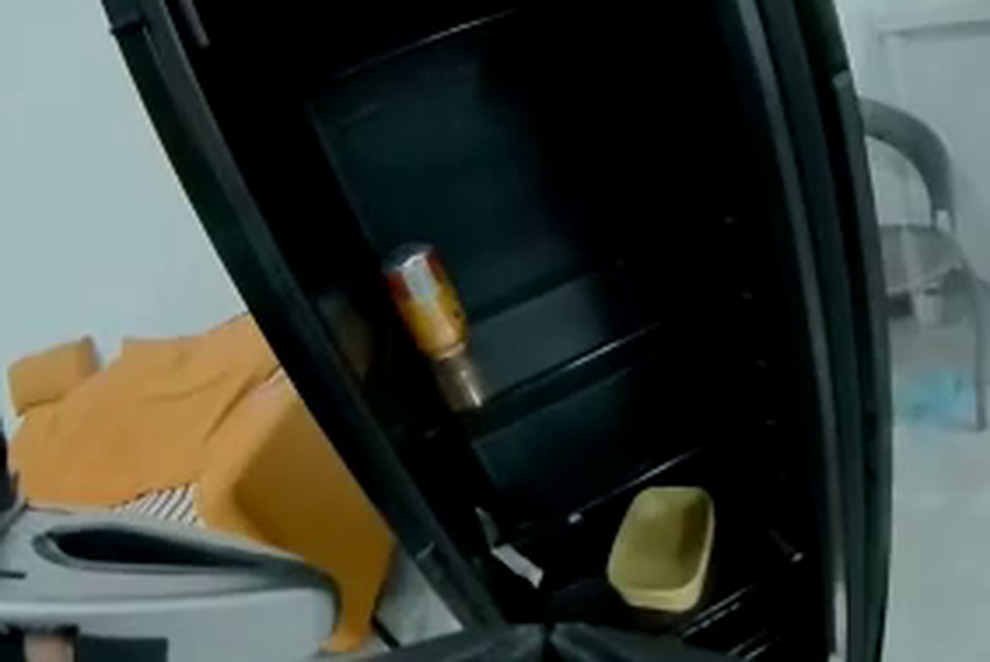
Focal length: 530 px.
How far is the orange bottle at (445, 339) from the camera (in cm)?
58.5
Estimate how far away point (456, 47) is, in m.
0.522
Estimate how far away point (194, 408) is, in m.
1.061
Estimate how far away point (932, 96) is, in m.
0.885
